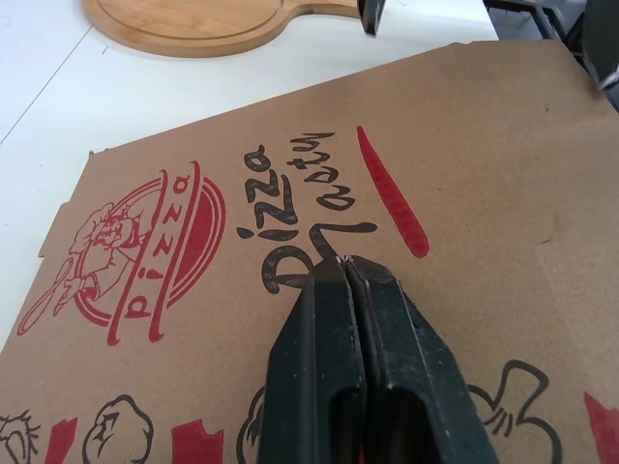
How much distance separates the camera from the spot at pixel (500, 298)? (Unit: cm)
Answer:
9.0
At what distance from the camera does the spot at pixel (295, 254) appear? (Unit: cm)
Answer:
11.5
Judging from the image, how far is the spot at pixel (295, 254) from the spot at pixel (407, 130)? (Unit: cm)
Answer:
5.8
